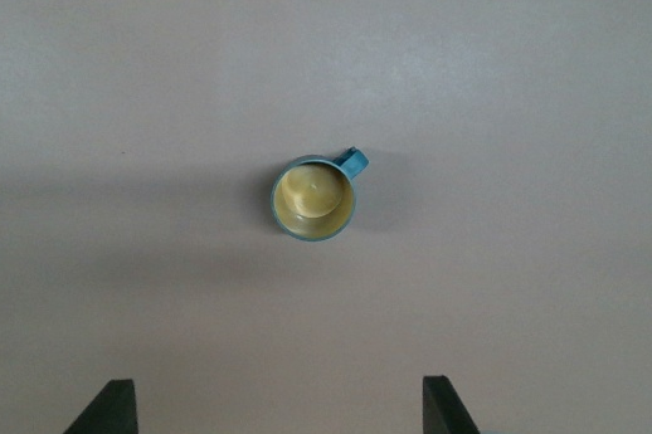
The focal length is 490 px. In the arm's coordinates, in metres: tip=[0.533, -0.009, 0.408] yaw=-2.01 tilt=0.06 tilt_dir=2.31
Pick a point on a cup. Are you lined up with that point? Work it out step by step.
Cup: pixel (315, 190)
Where the gripper would land: (308, 197)
Gap right in the picture ≈ 0.007 m
Gap up in the picture ≈ 0.008 m
Picture right, in the arm's axes = (cos(yaw), sin(yaw)) = (cos(-2.01), sin(-2.01)) = (-0.425, -0.905)
Picture up, in the arm's axes = (-sin(yaw), cos(yaw)) = (0.905, -0.425)
Move = gap right × picture right + gap up × picture up = 0.007 × (-0.425, -0.905) + 0.008 × (0.905, -0.425) = (0.004, -0.010) m
New position = tip + move = (0.533, -0.009) + (0.004, -0.010) = (0.537, -0.019) m
Distance to move = √(0.004² + (-0.010)²) = 0.011 m
Lined up (within 0.02 m)? 0.011 < 0.02, so yes
